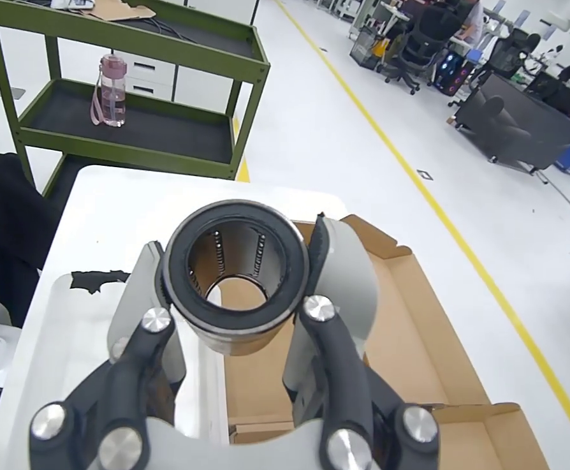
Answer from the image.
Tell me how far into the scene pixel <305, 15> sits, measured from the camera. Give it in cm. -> It's about 493.1cm away.
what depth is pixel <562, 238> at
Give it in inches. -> Close to 104.4in.
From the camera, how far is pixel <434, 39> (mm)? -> Maybe 3776mm.
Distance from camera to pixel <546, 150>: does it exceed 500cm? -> No.
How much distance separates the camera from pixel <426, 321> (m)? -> About 0.599m.
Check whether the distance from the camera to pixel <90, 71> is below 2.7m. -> Yes.
